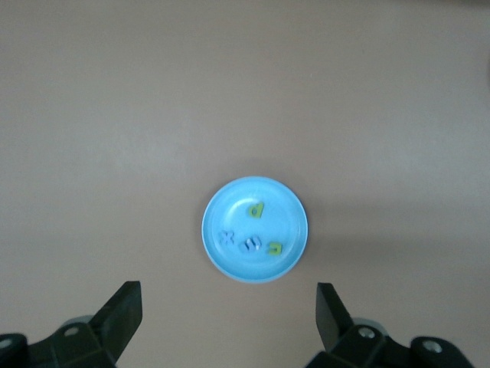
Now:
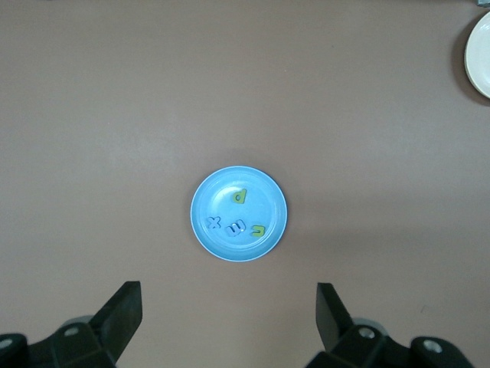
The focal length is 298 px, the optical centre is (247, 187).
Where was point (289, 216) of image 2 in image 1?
[308, 234]
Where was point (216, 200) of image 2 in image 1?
[230, 213]
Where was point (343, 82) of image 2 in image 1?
[373, 90]
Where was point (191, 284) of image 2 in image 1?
[198, 303]
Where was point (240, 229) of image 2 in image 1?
[255, 246]
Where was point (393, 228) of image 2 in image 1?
[421, 251]
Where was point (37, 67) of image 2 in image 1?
[41, 60]
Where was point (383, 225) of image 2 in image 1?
[411, 248]
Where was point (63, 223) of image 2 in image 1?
[62, 231]
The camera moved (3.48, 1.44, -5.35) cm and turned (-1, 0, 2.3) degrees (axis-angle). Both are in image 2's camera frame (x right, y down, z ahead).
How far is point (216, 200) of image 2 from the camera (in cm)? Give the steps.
Match in image 1: (230, 213)
Lens distortion: small
Without the rotation = (230, 213) rotated by (1, 0, -2.3) degrees = (231, 208)
Disparity in x = 231 − 216 = 15 px
Pixels from centre = 231 − 247 = -16 px
Depth = (focal length × move right − pixels from centre × move ahead) / disparity = (298 × 3.48 − (-16) × (-5.35)) / 15 = (1037.04 − 85.6) / 15 = 951.44 / 15 = 63.4 cm
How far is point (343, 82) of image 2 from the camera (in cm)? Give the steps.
Match in image 1: (373, 90)
Lens distortion: small
Without the rotation = (373, 90) rotated by (1, 0, -2.3) degrees = (370, 79)
Disparity in x = 370 − 343 = 27 px
Pixels from centre = 370 − 247 = 123 px
Depth = (focal length × move right − pixels from centre × move ahead) / disparity = (298 × 3.48 − 123 × (-5.35)) / 27 = (1037.04 − (-658.05)) / 27 = 1695.09 / 27 = 62.8 cm
